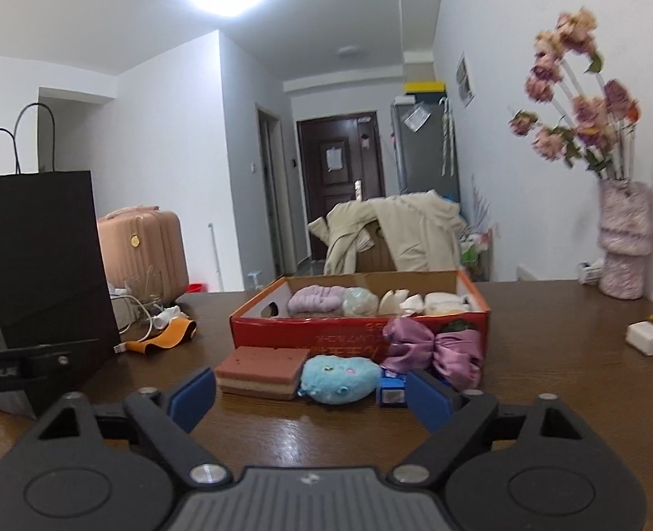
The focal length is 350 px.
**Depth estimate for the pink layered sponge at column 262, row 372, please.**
36.0 cm

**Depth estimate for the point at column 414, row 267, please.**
120.1 cm

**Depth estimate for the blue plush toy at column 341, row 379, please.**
32.7 cm

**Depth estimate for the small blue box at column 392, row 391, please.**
31.7 cm

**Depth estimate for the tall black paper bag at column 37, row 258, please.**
34.8 cm

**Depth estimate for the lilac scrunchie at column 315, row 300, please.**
58.3 cm

